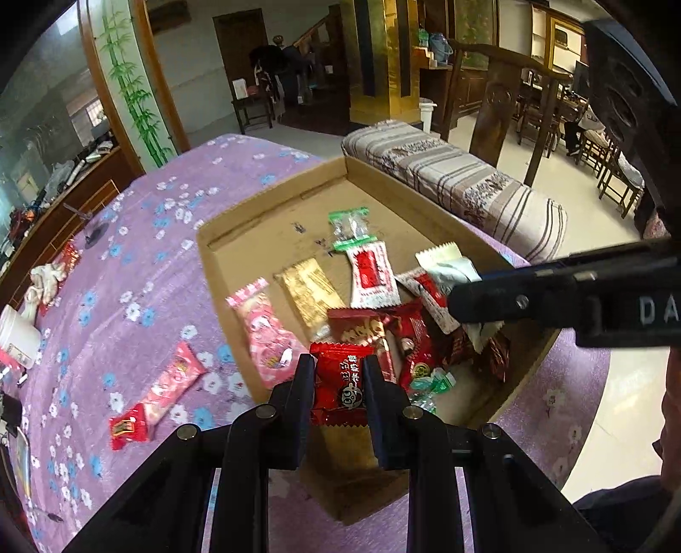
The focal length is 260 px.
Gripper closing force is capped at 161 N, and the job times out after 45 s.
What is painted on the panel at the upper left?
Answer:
Green bamboo is shown on the panel at the upper left.
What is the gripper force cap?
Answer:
The gripper closing force is capped at 161 N.
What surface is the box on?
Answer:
The box is on a surface covered with a purple floral cloth.
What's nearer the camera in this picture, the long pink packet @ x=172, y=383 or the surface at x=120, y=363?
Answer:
long pink packet @ x=172, y=383
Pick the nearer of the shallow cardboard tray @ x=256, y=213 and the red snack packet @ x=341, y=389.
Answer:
red snack packet
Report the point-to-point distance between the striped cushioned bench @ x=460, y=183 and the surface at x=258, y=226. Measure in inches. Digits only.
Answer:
20.6
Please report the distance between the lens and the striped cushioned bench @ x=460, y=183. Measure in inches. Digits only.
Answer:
22.2
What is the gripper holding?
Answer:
A small red packet
